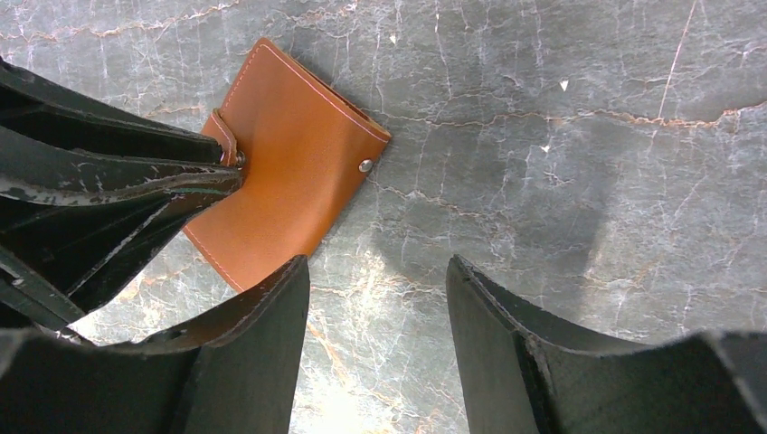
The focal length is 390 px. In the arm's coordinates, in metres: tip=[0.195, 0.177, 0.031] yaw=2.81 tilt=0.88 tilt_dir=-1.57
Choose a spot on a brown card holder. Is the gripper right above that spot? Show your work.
Brown card holder: pixel (310, 142)
Going straight down, the gripper lands at: (400, 252)
Gap right in the image ≈ -0.036 m
Gap up in the image ≈ 0.049 m
Image right, in the arm's axes = (cos(yaw), sin(yaw)) = (cos(2.81), sin(2.81)) = (-0.946, 0.326)
Image up, in the arm's axes = (-sin(yaw), cos(yaw)) = (-0.326, -0.946)
Move = gap right · image right + gap up · image up = -0.036 · (-0.946, 0.326) + 0.049 · (-0.326, -0.946) = (0.018, -0.058) m
Target = tip + move = (0.195, 0.177) + (0.018, -0.058) = (0.213, 0.119) m
Distance to move = √(0.018² + (-0.058)²) = 0.061 m
Lined up (within 0.02 m)? 0.061 ≥ 0.02, so no
